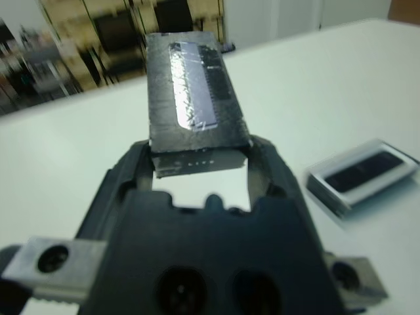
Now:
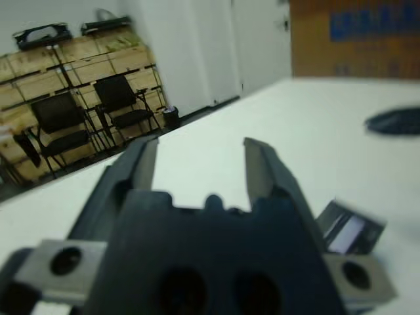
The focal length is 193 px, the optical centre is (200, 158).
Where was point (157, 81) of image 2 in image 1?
[220, 6]
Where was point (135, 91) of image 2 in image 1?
[194, 19]
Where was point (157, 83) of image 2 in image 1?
[219, 9]
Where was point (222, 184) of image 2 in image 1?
[267, 109]
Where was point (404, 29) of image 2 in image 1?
out of view
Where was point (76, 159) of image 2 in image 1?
hidden
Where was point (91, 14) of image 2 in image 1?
out of view
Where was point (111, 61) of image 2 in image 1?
out of view
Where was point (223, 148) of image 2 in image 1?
[278, 78]
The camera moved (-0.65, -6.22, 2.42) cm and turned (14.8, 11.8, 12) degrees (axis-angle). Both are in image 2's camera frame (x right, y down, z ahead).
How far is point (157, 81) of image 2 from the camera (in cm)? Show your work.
Same point in image 1: (220, 6)
Lens distortion: small
With the camera's turn undone = (220, 6) rotated by (-14.8, -11.8, -12) degrees = (157, 76)
Shift in y = 76 - 81 = -5 px, too small to triangulate
Depth by eye ≈ 291.2 cm
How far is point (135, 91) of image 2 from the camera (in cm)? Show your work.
Same point in image 1: (194, 19)
Lens distortion: small
With the camera's turn undone = (194, 19) rotated by (-14.8, -11.8, -12) degrees = (135, 88)
Shift in y = 88 - 91 = -3 px, too small to triangulate
Depth by eye ≈ 282.2 cm
